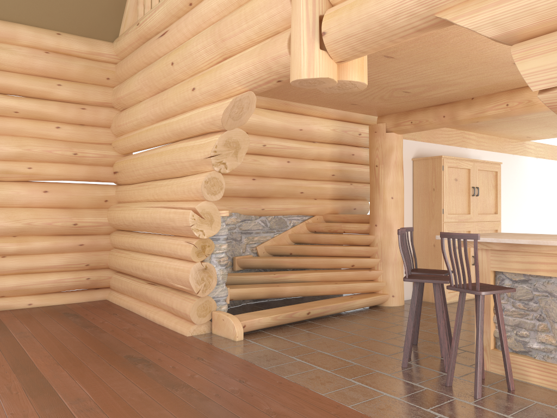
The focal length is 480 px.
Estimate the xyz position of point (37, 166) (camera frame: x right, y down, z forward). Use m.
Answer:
(-3.79, -0.66, 7.60)

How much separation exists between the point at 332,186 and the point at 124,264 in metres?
3.82

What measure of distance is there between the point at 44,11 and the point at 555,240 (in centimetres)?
765

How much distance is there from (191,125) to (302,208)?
3.09m

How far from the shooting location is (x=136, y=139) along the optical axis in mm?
7384

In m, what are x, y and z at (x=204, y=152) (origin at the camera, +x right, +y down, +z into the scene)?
(-0.88, -0.67, 5.70)

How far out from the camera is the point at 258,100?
7.82m

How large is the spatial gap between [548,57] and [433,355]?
3449mm

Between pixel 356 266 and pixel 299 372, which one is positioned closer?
pixel 299 372

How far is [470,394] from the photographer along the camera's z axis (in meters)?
3.95

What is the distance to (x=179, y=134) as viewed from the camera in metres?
6.24

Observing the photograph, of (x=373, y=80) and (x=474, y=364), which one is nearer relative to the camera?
(x=474, y=364)

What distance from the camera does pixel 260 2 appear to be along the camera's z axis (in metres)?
4.61

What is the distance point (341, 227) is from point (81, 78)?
16.3 feet

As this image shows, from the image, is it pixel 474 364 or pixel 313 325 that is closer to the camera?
pixel 474 364

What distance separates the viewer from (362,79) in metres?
4.28

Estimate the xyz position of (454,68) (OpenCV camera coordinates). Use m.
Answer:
(1.90, -1.51, 5.21)

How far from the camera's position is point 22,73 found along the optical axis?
24.6 feet

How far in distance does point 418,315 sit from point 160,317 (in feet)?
10.9

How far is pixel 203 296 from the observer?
5800 mm

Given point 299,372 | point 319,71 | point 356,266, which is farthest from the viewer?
point 356,266

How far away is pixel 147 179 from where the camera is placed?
7.32 m

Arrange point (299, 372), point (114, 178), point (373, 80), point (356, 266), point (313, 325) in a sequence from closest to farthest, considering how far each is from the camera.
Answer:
1. point (299, 372)
2. point (373, 80)
3. point (313, 325)
4. point (356, 266)
5. point (114, 178)
